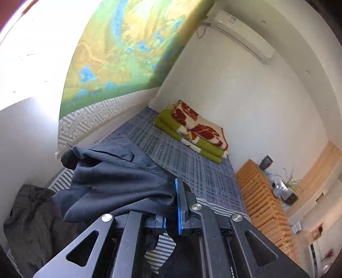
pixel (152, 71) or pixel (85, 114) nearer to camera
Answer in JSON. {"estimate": "pixel (85, 114)"}
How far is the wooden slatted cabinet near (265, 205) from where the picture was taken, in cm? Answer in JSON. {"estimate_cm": 85.5}
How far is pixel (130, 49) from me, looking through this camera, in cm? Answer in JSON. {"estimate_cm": 43.3}
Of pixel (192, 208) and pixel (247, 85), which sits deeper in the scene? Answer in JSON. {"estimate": "pixel (247, 85)"}
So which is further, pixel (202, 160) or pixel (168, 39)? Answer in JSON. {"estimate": "pixel (202, 160)"}
